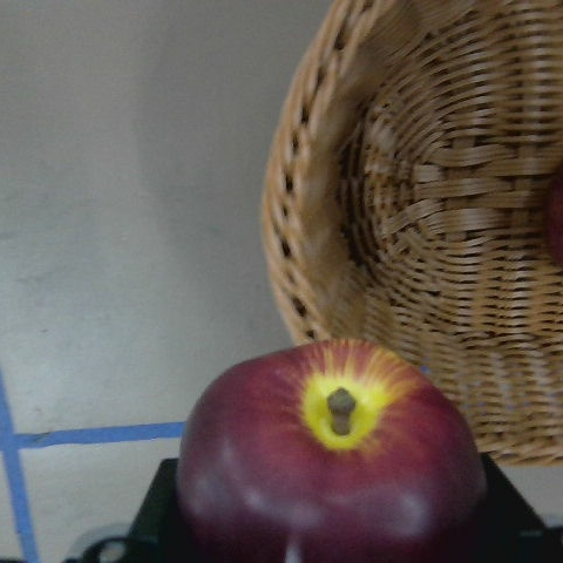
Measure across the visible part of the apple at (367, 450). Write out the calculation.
Actual size ≈ 7.3 cm
Edges: (180, 450), (476, 450)
Size in the image = 476 - 180 = 296 px
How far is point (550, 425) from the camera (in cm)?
26.2
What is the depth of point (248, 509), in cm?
11.6
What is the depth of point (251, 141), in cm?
27.0
